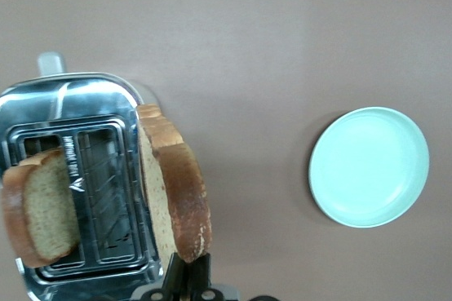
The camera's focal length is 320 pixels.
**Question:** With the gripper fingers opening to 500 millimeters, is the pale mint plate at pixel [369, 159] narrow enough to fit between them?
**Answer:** yep

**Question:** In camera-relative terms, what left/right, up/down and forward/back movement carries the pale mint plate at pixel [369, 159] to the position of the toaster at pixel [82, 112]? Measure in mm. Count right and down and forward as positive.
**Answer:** (-385, -50, -218)

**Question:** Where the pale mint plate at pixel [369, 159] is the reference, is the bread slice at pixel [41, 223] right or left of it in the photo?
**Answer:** left

